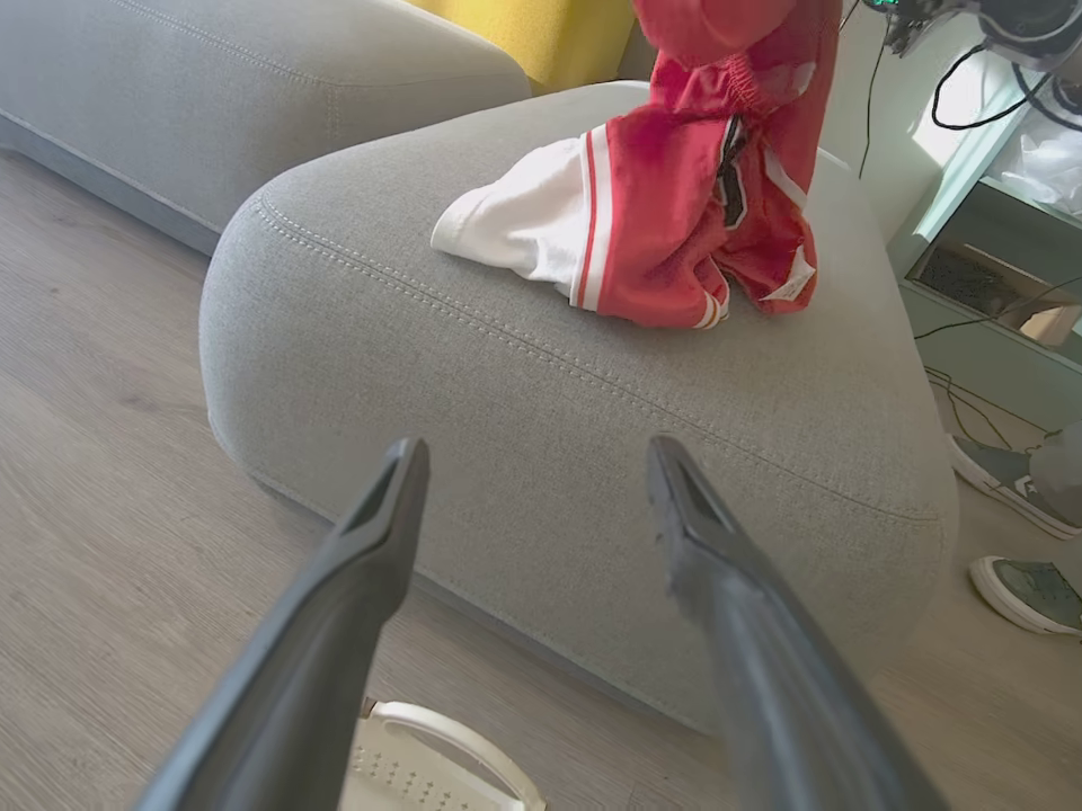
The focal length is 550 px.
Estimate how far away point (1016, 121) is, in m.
1.066
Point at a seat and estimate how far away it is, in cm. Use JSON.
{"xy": [422, 293], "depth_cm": 34.2}
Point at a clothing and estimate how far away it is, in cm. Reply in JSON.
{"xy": [667, 213], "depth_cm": 33.2}
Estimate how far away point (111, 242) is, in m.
0.791
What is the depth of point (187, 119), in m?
0.636
